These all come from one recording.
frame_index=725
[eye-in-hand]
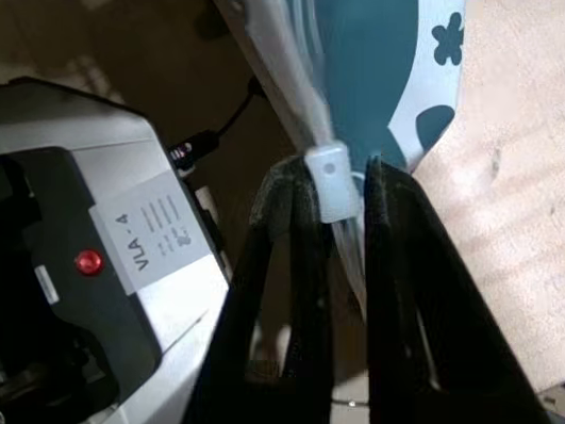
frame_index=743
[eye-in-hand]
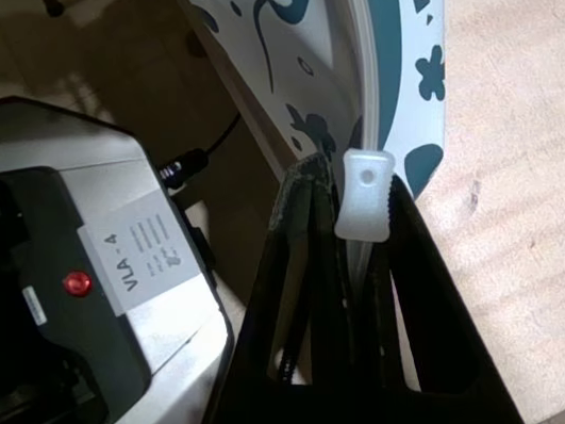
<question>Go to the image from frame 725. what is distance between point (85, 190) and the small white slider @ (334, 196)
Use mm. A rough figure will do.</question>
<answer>~656 millimetres</answer>
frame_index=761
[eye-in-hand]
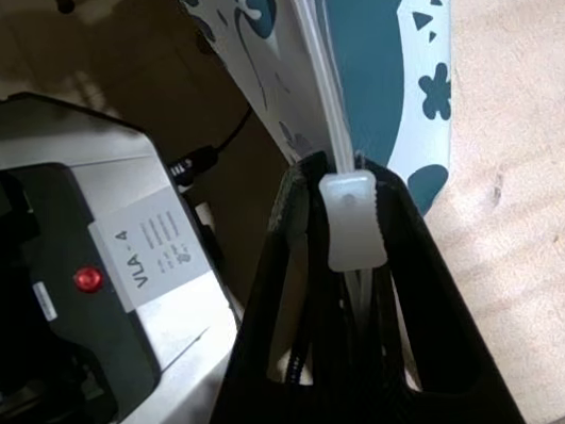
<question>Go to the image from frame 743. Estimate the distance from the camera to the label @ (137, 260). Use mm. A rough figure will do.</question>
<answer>~719 millimetres</answer>
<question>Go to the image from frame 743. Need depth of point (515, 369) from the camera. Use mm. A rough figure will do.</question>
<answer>~209 millimetres</answer>
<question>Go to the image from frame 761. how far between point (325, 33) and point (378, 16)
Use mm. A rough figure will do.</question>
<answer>~26 millimetres</answer>
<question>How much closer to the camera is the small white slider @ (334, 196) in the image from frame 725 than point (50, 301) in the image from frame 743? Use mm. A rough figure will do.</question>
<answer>603 millimetres</answer>
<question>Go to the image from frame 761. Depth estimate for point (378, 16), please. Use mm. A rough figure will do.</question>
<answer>~139 millimetres</answer>
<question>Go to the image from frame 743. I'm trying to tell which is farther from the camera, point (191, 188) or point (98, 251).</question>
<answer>point (191, 188)</answer>
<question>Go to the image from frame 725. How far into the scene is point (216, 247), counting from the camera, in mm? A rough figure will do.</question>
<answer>~743 millimetres</answer>
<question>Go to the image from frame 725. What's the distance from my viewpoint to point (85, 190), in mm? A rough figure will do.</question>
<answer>~734 millimetres</answer>
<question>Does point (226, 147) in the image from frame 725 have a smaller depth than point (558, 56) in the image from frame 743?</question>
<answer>no</answer>
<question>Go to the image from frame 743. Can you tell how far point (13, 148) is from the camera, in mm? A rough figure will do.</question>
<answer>~737 millimetres</answer>
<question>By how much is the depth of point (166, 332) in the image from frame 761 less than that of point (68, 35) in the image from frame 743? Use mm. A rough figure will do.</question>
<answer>314 millimetres</answer>
